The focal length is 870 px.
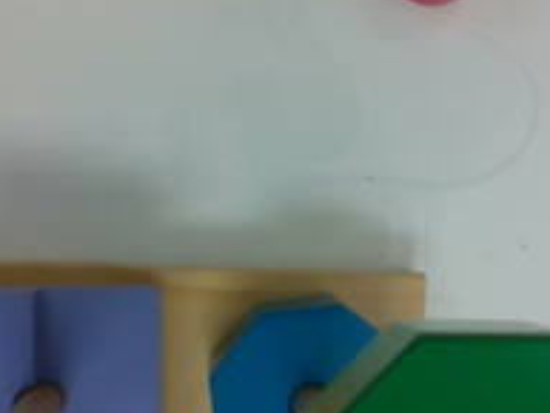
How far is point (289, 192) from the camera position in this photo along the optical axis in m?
0.35

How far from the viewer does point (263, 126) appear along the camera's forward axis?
347 millimetres

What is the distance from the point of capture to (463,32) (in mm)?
350

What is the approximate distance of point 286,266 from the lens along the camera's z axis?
34.9 cm

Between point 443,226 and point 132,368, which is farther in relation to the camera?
point 443,226

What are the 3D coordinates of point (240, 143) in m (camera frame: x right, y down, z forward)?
(-0.014, -0.025, 0.346)

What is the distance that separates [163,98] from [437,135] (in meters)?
0.11

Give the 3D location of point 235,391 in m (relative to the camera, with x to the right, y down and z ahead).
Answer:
(-0.014, 0.064, 0.300)

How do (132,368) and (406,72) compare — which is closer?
(132,368)

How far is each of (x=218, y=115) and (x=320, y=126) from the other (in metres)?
0.04

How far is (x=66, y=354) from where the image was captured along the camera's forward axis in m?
0.29

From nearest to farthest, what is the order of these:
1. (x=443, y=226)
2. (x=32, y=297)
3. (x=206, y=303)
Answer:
(x=32, y=297), (x=206, y=303), (x=443, y=226)

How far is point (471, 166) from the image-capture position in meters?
0.35

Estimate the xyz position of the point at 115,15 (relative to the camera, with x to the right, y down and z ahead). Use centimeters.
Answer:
(-6.1, -7.3, 34.1)

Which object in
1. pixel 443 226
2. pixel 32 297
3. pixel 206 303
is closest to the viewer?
pixel 32 297

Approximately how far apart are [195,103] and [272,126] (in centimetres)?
3.1

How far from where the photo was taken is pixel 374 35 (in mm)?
348

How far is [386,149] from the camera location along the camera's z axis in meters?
0.35

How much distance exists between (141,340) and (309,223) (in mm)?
88

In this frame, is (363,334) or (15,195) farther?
(15,195)

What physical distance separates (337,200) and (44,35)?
0.13 m

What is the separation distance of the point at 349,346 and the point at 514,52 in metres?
0.14

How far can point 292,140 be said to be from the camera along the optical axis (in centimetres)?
34.8
